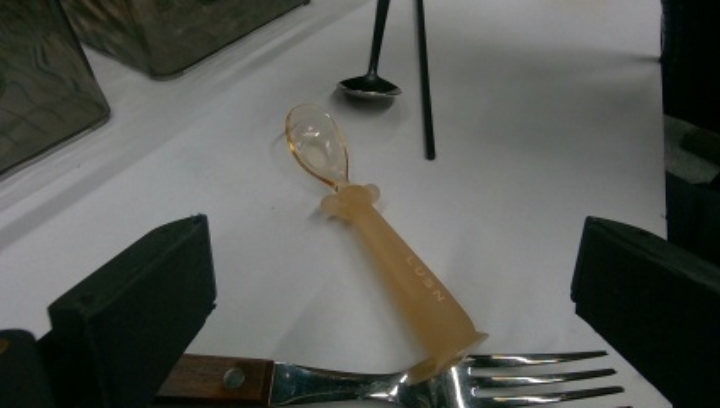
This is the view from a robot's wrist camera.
checking depth order, the fork at (399, 383) or the small dark spoon at (371, 80) nearer the camera? Tell me briefly.
=> That would be the fork.
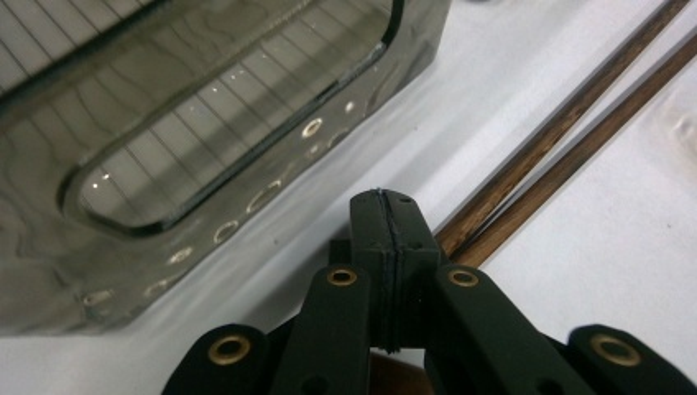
checking depth order, point (377, 196) or the brown chopsticks at (566, 124) nearer the camera? Tell me briefly.
=> That would be point (377, 196).
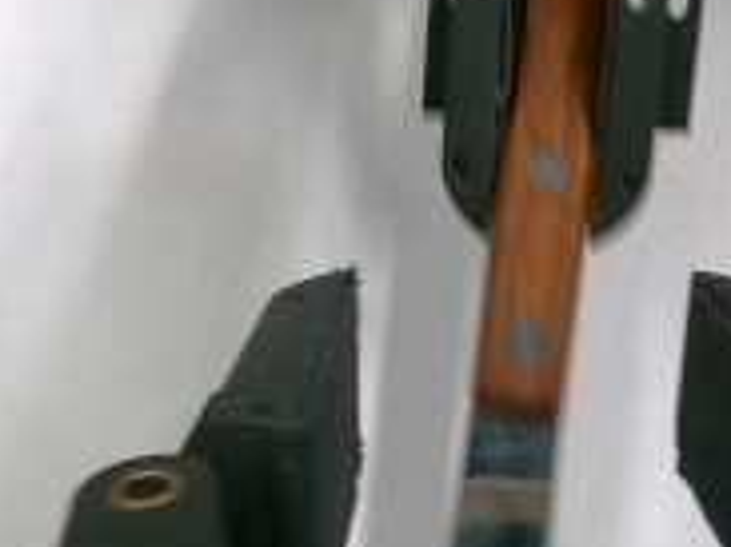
checking depth order, point (105, 337) or the riveted wooden handle at (541, 149) nearer the camera? Tell me briefly.
=> That would be the riveted wooden handle at (541, 149).
